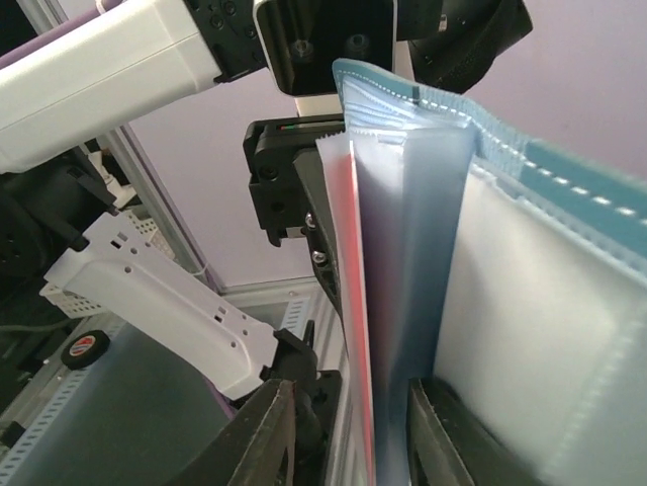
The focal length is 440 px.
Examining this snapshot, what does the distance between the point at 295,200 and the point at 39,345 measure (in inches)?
76.08

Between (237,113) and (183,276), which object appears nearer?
(183,276)

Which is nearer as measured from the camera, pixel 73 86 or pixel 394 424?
pixel 394 424

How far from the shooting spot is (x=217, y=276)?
81.2 centimetres

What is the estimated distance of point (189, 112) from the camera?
2.063 feet

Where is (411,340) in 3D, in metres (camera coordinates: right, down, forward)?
(0.020, 0.022, 0.097)

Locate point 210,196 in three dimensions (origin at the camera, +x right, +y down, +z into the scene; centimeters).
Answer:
(-18.0, -7.3, 70.8)

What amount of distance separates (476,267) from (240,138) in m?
0.593

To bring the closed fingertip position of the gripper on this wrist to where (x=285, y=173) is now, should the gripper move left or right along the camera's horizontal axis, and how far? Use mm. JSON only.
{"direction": "left", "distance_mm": 22}

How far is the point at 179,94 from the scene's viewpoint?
25.5 centimetres

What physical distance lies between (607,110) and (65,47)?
559mm

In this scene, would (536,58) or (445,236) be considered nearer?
(445,236)

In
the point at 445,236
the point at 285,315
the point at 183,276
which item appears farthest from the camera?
the point at 285,315

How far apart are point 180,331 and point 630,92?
1.843ft

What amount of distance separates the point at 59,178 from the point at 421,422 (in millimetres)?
340

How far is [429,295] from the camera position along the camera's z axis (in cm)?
9.4

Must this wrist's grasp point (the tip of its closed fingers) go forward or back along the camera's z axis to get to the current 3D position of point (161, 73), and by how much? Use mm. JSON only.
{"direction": "forward", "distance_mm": 153}

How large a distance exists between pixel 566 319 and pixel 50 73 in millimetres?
293

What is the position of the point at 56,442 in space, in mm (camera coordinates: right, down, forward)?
(-385, 288, 639)

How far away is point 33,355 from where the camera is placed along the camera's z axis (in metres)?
1.735

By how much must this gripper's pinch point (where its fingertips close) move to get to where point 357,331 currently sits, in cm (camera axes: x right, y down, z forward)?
(0.0, -1.5, 0.0)

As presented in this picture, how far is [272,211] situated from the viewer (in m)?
0.192

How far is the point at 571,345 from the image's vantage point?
0.069m

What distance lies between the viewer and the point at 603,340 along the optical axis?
64 millimetres

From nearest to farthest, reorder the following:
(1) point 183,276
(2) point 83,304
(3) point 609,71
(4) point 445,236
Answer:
(4) point 445,236 < (1) point 183,276 < (3) point 609,71 < (2) point 83,304

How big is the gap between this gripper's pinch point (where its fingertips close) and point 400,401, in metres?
0.014

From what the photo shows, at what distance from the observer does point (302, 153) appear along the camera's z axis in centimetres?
16.7
